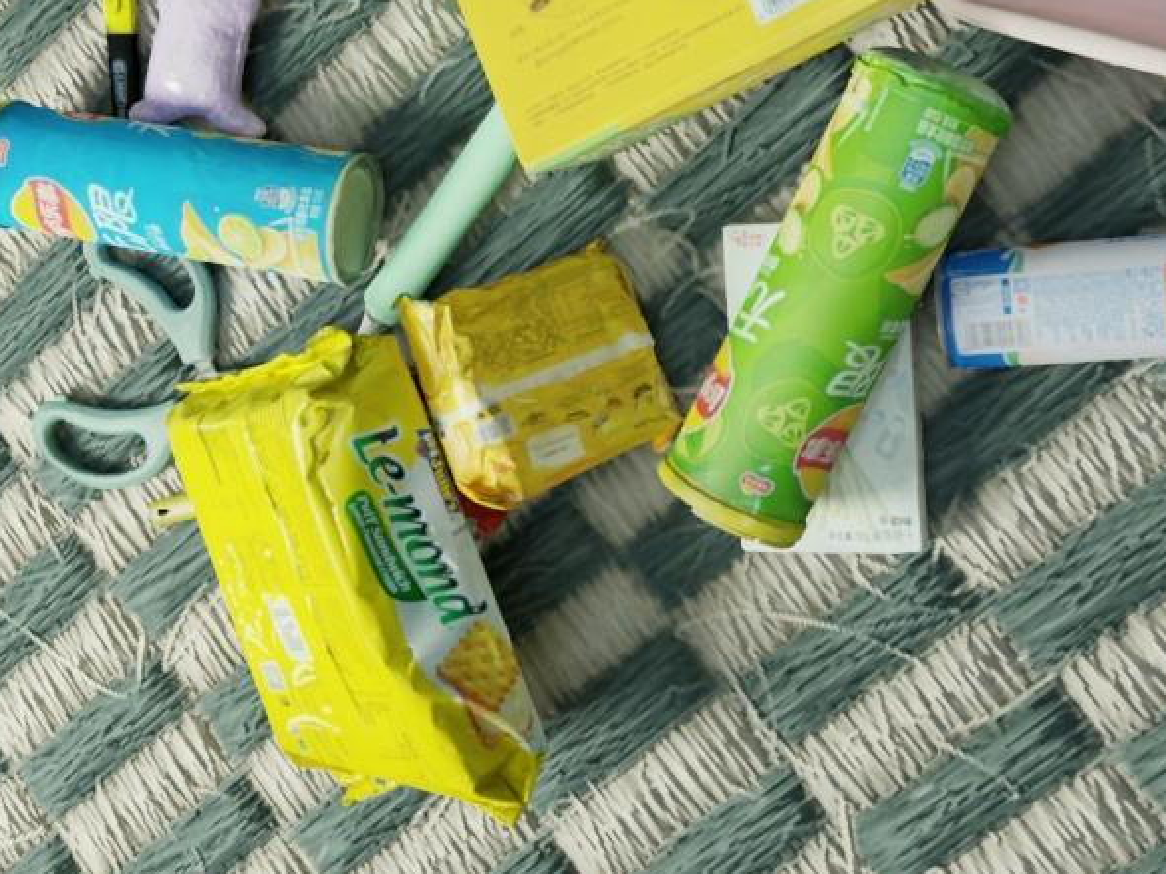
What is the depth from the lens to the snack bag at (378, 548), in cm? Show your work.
Edge pixels: (320, 329), (504, 824)
True size across the view ≈ 25.8 cm
Apparent size = √((504 - 320)² + (824 - 329)²) = 528 px
Focal length ≈ 1820 px
Depth = focal length × true size / apparent size = 1820 × 25.8 / 528 = 88.9 cm
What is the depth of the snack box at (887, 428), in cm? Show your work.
Edge pixels: (775, 224), (811, 553)
True size across the view ≈ 15.6 cm
Apparent size = √((811 - 775)² + (553 - 224)²) = 331 px
Depth = focal length × true size / apparent size = 1820 × 15.6 / 331 = 85.8 cm
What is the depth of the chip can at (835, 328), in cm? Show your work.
Edge pixels: (949, 65), (717, 528)
True size across the view ≈ 22.8 cm
Apparent size = √((949 - 717)² + (528 - 65)²) = 518 px
Depth = focal length × true size / apparent size = 1820 × 22.8 / 518 = 80.1 cm
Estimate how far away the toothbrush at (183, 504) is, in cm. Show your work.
Edge pixels: (148, 504), (431, 444)
True size across the view ≈ 15.4 cm
Apparent size = √((431 - 148)² + (504 - 444)²) = 289 px
Depth = focal length × true size / apparent size = 1820 × 15.4 / 289 = 97.0 cm
